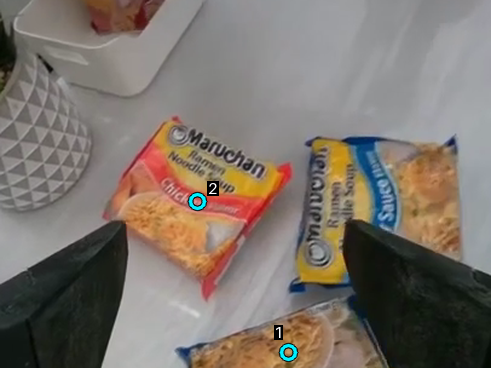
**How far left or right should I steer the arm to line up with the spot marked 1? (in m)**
Right 0.041 metres

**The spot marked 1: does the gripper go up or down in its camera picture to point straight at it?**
Down

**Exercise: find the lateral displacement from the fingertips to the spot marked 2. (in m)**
Left 0.018 metres

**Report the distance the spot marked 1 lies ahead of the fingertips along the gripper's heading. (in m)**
~0.096 metres

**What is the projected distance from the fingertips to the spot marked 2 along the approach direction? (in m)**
~0.193 metres

